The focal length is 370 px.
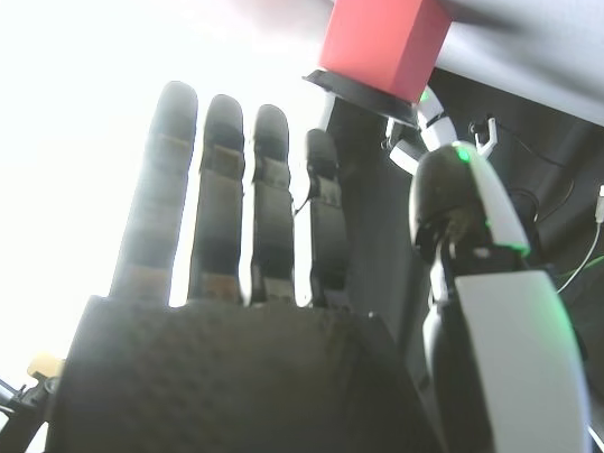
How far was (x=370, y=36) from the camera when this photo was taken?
484 mm

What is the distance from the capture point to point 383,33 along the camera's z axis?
47.3 centimetres

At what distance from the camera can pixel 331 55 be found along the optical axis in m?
0.517

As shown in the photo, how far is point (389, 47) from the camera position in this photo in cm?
47.0

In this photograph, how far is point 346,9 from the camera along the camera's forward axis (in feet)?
1.639

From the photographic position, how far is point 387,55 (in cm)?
47.3

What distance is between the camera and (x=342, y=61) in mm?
508
